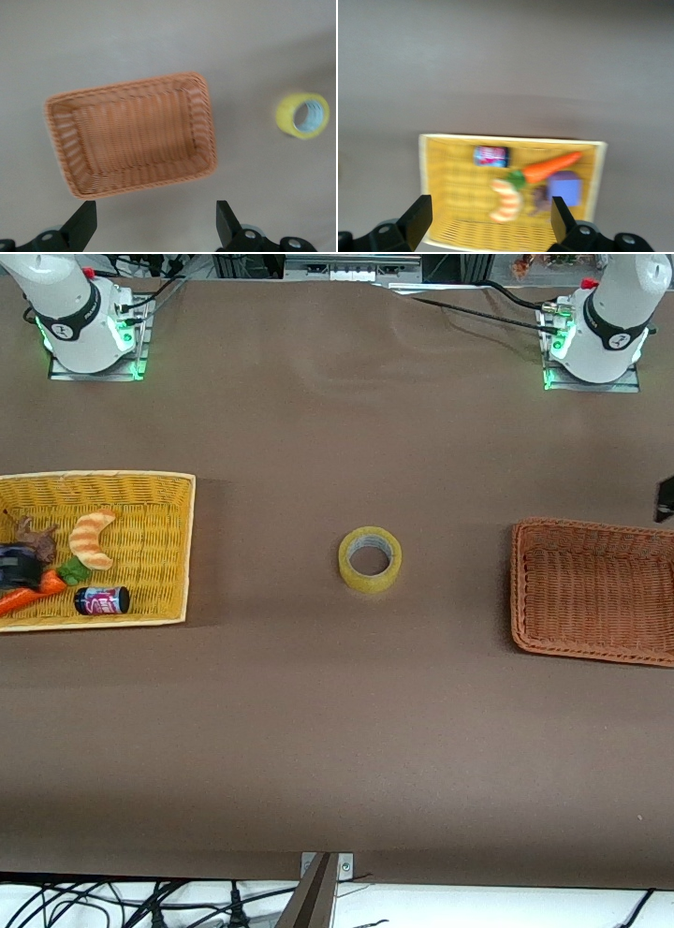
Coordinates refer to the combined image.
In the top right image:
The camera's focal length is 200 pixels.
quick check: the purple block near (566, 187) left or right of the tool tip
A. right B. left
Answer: A
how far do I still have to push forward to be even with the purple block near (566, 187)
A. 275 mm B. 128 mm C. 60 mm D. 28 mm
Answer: A
